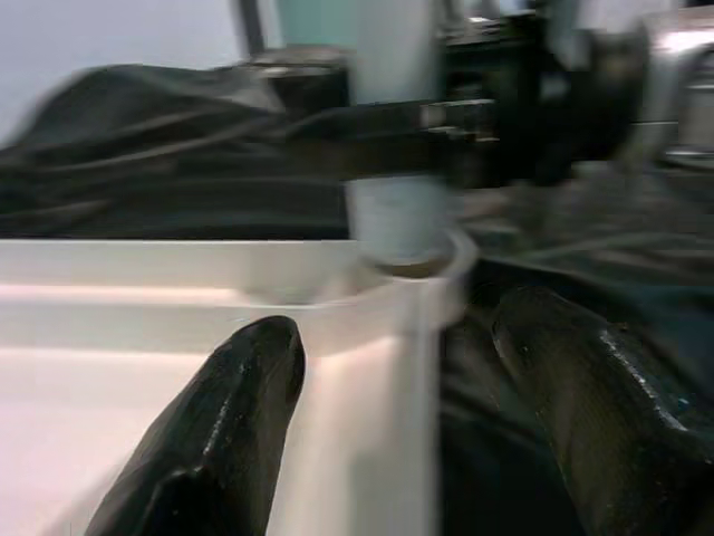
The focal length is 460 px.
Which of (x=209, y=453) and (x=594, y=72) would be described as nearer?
(x=209, y=453)

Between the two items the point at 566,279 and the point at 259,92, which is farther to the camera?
the point at 259,92

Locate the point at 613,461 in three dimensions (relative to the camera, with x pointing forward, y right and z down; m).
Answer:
(0.064, 0.036, 0.026)

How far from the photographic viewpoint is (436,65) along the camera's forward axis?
0.577 ft

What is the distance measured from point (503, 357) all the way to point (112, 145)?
435 millimetres

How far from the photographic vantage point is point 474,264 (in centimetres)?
27.3

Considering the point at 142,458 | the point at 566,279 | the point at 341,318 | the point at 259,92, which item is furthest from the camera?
the point at 259,92

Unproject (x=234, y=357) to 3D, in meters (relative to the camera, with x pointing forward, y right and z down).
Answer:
(0.076, -0.021, 0.014)

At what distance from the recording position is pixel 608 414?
0.065 metres

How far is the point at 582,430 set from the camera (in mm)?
71

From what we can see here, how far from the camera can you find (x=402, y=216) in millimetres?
212

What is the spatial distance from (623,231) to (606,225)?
0.011m

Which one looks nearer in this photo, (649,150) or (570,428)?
(570,428)

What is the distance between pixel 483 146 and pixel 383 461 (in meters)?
0.126

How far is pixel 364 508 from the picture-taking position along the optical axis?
14.8 cm

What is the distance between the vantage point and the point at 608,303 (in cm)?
24.5

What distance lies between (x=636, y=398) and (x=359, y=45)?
0.160m

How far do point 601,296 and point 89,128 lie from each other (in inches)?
18.70

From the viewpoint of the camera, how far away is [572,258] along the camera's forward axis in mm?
275

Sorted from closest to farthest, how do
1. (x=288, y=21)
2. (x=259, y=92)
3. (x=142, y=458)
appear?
(x=142, y=458)
(x=259, y=92)
(x=288, y=21)

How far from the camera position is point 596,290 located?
253 millimetres

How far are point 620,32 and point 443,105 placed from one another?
0.224ft

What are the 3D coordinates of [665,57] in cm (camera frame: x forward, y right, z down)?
(15.7, 10.6, -7.7)
